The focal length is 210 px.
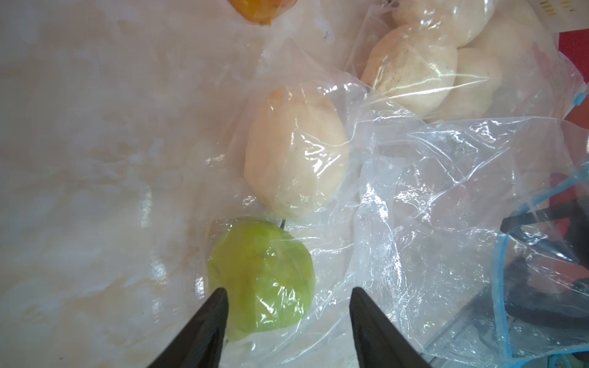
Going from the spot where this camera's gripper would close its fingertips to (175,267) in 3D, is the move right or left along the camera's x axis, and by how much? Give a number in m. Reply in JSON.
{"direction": "left", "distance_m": 0.086}

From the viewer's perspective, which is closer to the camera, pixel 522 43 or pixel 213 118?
pixel 213 118

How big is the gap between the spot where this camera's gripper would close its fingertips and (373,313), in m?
0.036

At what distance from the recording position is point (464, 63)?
18.5cm

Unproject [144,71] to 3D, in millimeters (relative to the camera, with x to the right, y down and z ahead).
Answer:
(-94, -65, 133)

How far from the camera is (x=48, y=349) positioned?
5.00 inches

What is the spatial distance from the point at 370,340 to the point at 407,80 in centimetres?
15.3

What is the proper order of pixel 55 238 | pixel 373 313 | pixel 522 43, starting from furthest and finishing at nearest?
pixel 522 43, pixel 55 238, pixel 373 313

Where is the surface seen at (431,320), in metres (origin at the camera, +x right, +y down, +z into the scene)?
(0.209, 0.196, 0.306)

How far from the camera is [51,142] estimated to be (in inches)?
4.65

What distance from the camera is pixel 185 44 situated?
0.141 metres

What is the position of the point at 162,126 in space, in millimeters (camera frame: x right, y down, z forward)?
(-87, -34, 140)

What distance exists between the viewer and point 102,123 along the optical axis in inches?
5.00

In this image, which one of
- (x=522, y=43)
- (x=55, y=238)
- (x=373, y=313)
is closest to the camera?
(x=373, y=313)

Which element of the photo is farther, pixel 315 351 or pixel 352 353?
pixel 352 353

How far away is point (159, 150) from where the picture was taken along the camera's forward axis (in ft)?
0.464

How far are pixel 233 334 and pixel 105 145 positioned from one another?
133mm

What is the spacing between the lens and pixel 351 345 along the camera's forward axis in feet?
0.797

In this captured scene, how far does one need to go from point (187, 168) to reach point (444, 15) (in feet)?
0.757

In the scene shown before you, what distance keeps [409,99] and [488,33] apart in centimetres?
14.1

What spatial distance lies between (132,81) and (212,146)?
0.060m

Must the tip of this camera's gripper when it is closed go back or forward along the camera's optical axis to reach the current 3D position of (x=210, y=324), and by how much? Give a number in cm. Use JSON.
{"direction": "back", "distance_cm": 2.3}

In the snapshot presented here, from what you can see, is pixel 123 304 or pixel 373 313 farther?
pixel 123 304

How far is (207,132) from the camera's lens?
15.2cm

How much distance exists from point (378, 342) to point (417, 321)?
0.999 ft

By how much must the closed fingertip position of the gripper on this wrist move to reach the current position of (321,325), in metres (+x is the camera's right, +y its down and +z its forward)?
(0.033, 0.095, 0.125)

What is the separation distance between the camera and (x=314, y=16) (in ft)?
0.579
